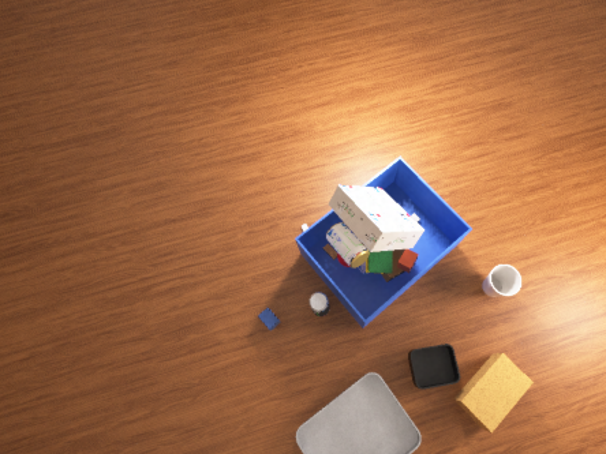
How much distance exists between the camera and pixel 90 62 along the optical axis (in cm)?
165.8

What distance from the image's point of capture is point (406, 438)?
45.41 inches

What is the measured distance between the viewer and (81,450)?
1.238m

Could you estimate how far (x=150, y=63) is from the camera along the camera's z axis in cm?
163.3

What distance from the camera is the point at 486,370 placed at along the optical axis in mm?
1121

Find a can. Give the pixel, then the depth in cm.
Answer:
[347, 244], 113.7 cm

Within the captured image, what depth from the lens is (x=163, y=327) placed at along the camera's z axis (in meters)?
1.319

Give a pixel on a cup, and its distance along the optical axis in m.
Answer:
(502, 281), 1.236 m

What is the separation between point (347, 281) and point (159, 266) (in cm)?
59.3

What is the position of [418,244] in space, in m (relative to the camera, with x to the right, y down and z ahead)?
(0.371, 0.056, 1.315)

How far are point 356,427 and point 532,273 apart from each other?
0.702 metres

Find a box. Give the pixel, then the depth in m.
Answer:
(376, 218), 1.059 m

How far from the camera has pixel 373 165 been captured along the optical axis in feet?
4.651

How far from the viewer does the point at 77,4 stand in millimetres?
1755

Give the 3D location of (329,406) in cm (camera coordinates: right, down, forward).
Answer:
(8.0, 50.4, 119.9)

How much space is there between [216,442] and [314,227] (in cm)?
64.8

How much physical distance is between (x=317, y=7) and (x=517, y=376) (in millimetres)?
1493
